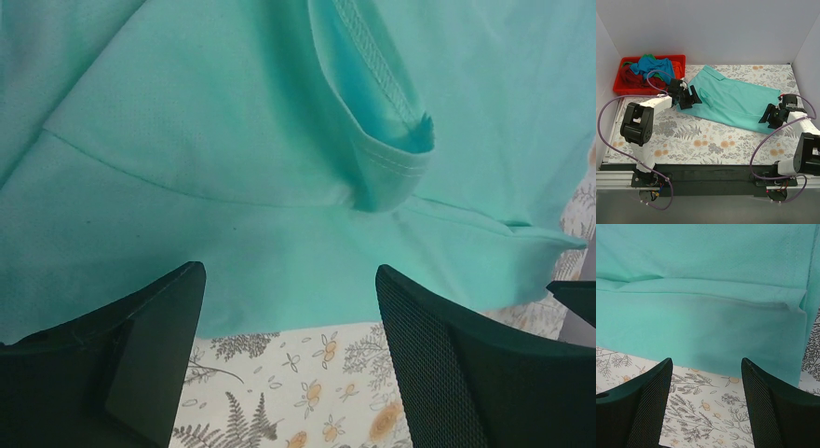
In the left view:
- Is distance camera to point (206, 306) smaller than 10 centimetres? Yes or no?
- no
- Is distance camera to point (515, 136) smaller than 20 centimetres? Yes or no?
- no
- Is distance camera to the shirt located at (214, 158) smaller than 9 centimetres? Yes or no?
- no
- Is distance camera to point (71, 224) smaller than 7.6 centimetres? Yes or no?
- no
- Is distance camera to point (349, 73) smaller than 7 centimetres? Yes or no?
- no
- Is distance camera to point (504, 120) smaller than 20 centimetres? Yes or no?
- no
